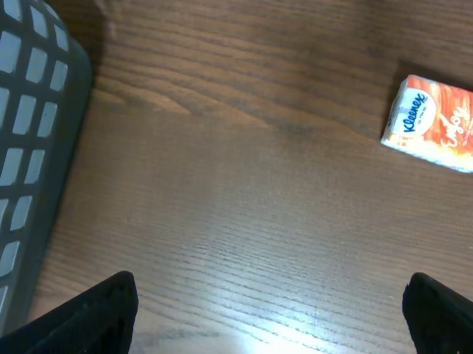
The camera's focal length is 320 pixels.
**Must the end effector translate rightward to align with the orange pack at (444, 124)?
A. No
B. Yes**
B.

